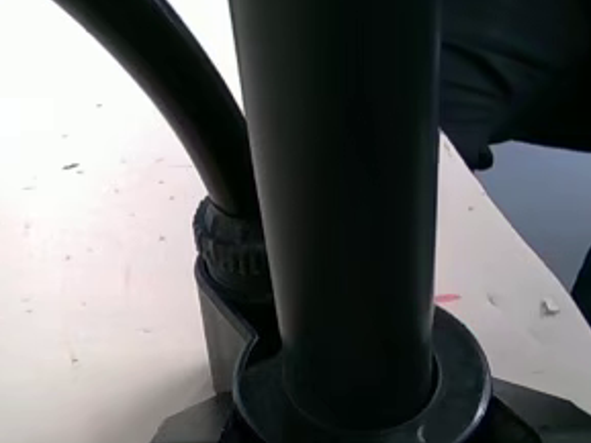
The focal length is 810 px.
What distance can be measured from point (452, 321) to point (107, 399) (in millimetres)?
52

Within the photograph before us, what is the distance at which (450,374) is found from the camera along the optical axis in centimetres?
8.3

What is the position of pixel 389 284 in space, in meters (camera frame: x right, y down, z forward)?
(0.008, 0.006, 0.069)

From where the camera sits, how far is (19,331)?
0.12 metres

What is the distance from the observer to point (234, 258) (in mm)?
87

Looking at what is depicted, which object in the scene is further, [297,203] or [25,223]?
[25,223]

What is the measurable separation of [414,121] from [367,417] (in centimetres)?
3.1

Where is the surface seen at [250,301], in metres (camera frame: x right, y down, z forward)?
(-0.005, 0.009, 0.090)

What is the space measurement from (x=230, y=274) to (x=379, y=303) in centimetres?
2.4

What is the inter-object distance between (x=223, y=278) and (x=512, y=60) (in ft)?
2.23

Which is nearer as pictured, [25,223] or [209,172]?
[209,172]

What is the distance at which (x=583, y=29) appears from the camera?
0.73m

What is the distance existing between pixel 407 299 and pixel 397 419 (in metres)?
0.01

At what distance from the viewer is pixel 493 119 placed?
729mm

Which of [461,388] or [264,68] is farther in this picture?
[461,388]

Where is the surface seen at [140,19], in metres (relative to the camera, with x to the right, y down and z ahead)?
(-0.014, -0.018, 0.075)

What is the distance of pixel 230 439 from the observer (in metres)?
0.08

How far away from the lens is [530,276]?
0.457 ft

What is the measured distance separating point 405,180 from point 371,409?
0.03 meters

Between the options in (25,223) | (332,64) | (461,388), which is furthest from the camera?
(25,223)

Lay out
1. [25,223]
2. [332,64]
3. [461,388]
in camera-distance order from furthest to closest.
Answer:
[25,223] > [461,388] > [332,64]

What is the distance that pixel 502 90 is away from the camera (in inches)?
28.45

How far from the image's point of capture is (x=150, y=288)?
13.0 centimetres
